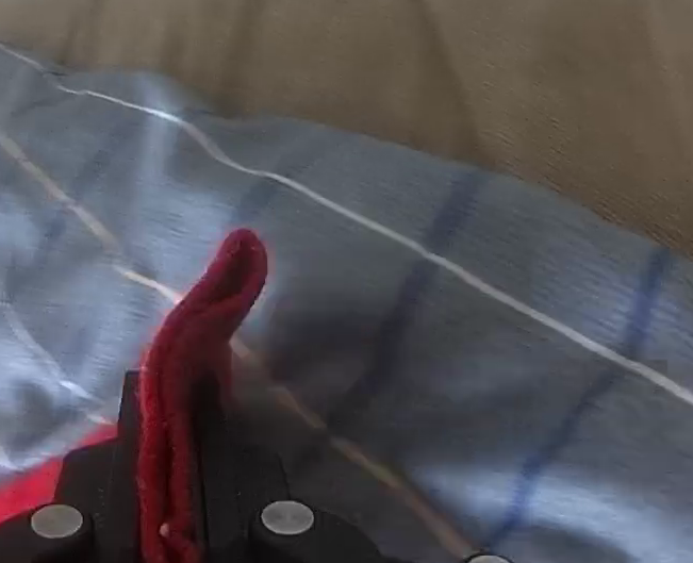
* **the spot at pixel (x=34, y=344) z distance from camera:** 23.1cm
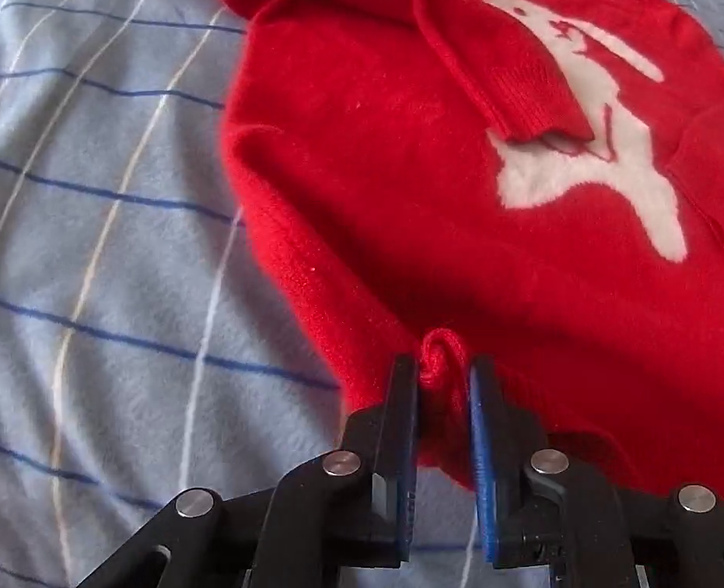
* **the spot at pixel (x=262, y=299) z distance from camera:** 16.0cm
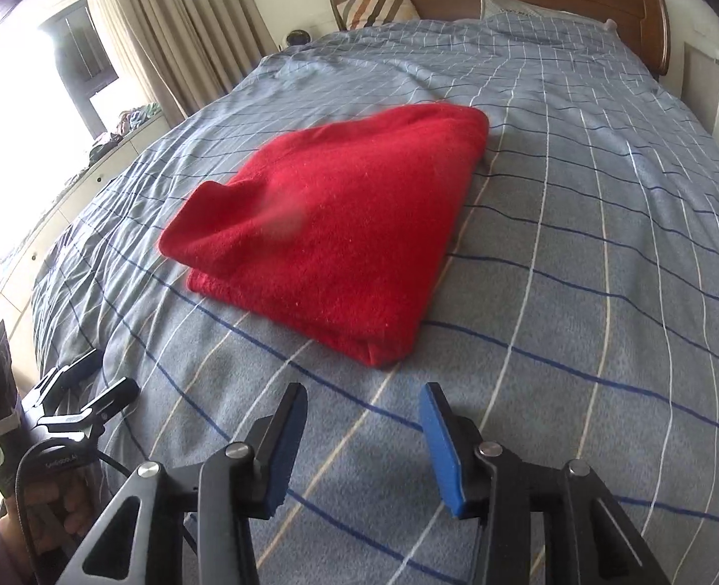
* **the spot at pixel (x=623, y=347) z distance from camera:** 11.2cm
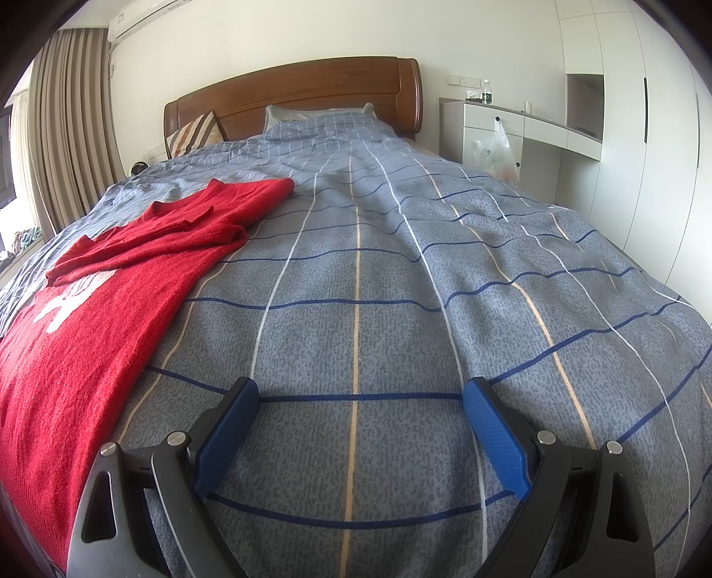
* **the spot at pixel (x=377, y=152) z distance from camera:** 55.2cm
